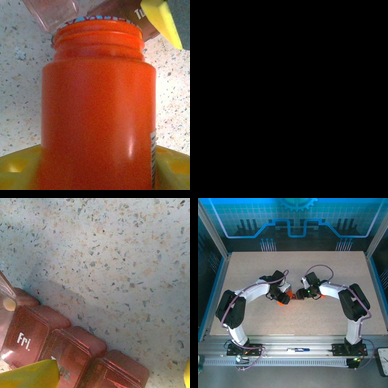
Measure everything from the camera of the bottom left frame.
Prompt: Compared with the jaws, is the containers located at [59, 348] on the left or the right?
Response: left

